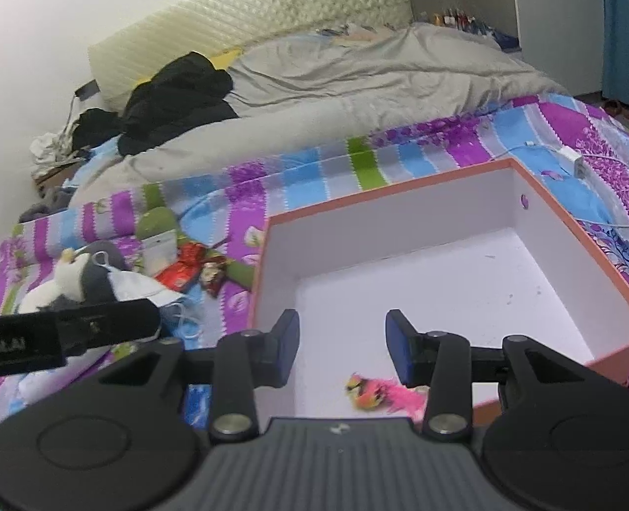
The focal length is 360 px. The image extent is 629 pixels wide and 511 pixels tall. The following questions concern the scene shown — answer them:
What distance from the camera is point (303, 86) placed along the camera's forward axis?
101.4 cm

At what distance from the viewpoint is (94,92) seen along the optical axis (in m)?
1.781

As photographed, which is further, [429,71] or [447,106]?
[429,71]

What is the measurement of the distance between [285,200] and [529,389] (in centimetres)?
66.0

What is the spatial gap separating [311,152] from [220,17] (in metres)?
1.448

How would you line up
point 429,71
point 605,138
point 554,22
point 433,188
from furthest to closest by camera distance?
1. point 554,22
2. point 429,71
3. point 605,138
4. point 433,188

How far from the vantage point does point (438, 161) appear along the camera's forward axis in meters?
0.655

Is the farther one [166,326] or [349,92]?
[349,92]

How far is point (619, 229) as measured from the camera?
15.39 inches

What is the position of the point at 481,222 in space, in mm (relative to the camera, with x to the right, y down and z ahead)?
(236, -45, 482)

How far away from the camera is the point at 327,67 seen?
38.79 inches

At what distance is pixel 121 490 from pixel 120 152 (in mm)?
1281

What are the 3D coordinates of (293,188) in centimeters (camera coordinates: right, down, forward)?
(-4.3, -13.3, 72.1)

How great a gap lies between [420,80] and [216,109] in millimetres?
612

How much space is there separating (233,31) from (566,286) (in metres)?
1.947

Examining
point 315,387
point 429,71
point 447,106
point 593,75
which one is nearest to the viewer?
point 315,387

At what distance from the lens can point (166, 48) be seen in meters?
1.656

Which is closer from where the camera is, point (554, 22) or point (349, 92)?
point (349, 92)

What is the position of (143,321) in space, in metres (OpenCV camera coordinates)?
(-0.084, 0.033, 0.163)

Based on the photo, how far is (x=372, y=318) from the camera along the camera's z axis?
0.456 metres

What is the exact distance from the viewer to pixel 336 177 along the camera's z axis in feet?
2.338

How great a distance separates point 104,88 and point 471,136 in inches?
79.35

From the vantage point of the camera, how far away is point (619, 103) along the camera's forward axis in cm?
158.7
